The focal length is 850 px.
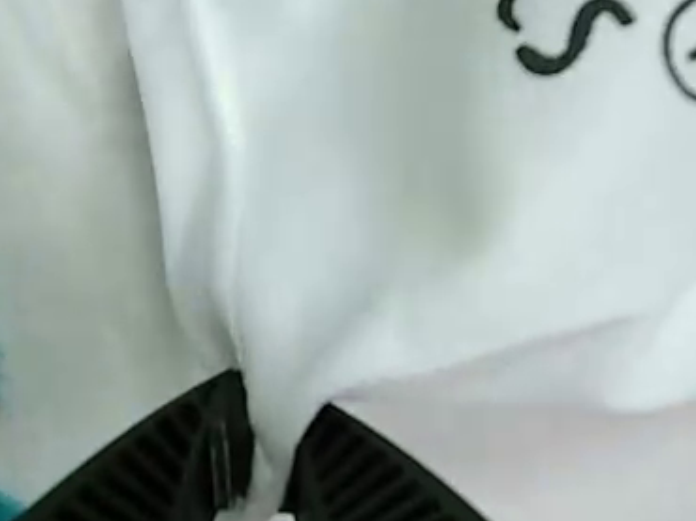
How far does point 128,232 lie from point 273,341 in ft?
0.21

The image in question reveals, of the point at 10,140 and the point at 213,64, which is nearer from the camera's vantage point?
the point at 213,64

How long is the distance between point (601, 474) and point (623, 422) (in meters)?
0.01

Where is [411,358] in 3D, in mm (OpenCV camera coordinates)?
(10, 16, 140)

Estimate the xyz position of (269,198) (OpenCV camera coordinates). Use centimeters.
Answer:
(-1.4, -1.1, 15.0)

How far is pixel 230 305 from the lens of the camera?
145 mm

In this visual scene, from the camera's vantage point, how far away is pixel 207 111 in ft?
0.51

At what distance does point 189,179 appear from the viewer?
0.15 m

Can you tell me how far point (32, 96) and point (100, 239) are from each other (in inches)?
1.38

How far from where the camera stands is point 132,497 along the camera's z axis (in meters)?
0.10

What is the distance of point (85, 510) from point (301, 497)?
2.9 centimetres

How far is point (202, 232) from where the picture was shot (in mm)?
152

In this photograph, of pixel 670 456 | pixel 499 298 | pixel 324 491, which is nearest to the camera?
pixel 324 491

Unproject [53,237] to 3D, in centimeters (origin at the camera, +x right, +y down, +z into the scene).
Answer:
(-6.7, -0.5, 19.1)

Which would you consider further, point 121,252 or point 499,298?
point 121,252

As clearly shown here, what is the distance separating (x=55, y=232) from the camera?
190mm

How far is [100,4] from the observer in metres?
0.18

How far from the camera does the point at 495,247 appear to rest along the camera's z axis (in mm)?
141

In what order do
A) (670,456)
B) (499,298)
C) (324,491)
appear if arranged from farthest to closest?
(670,456)
(499,298)
(324,491)

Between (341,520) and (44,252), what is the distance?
0.387 feet

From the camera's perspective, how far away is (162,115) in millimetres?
158

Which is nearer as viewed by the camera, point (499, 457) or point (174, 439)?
point (174, 439)

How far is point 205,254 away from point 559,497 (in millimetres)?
90
